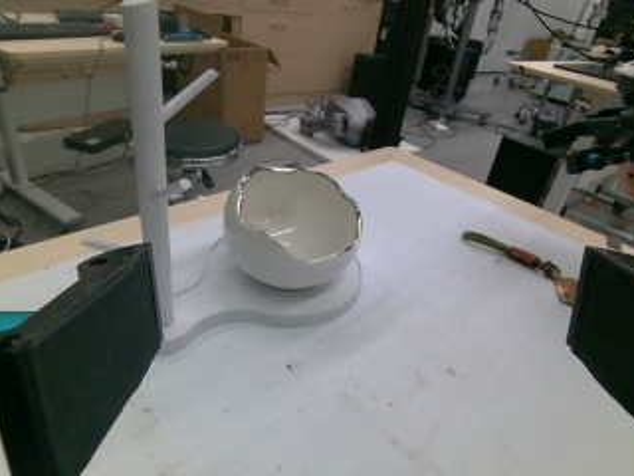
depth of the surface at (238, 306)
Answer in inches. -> 15.9in.
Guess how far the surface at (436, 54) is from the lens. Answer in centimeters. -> 364.3cm.
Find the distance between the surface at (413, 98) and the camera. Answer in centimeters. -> 364.7cm.
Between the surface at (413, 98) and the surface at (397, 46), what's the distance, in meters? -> 1.900m.
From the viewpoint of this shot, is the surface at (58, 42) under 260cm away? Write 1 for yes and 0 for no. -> 1
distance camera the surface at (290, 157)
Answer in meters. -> 2.461m.
